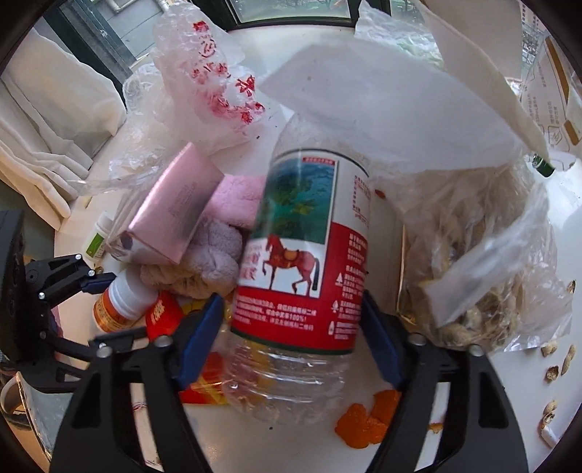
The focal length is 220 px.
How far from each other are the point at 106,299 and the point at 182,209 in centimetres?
13.2

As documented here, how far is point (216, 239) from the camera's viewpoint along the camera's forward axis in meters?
0.12

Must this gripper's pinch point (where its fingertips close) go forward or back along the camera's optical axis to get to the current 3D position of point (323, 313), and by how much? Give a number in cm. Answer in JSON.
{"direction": "back", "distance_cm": 4.9}

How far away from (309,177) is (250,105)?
0.412 feet

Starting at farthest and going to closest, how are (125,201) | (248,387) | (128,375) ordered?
(125,201) → (248,387) → (128,375)

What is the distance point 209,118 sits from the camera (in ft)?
0.51

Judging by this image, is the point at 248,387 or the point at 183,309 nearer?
the point at 248,387

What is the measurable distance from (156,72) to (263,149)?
17.9 centimetres

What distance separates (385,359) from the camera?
0.07 metres

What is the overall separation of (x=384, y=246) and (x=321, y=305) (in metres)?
0.08

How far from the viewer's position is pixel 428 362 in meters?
0.06

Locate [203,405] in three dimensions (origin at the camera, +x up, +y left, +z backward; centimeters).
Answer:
(-12.6, 6.6, -12.7)

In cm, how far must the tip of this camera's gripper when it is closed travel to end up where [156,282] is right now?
9.5

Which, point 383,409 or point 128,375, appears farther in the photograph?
point 383,409

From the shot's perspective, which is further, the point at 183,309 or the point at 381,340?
the point at 183,309

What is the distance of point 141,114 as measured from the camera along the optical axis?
7.84 inches

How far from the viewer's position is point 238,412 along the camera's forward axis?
121mm

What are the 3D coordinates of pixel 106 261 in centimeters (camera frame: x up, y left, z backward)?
(-2.5, 23.1, -20.9)

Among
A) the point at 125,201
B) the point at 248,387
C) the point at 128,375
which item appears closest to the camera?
the point at 128,375

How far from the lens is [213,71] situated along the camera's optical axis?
12.3 cm

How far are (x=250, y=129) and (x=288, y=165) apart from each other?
114 mm

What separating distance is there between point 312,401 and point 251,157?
0.633 feet

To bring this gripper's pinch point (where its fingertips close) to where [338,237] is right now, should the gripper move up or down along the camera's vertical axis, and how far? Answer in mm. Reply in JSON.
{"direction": "up", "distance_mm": 38}

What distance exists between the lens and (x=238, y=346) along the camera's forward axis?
3.31 inches

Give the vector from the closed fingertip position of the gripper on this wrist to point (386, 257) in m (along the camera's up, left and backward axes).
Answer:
(0.026, -0.062, -0.005)

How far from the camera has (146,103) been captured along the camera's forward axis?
186mm

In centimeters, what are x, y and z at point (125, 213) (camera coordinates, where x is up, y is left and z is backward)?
(1.7, 10.0, -10.8)
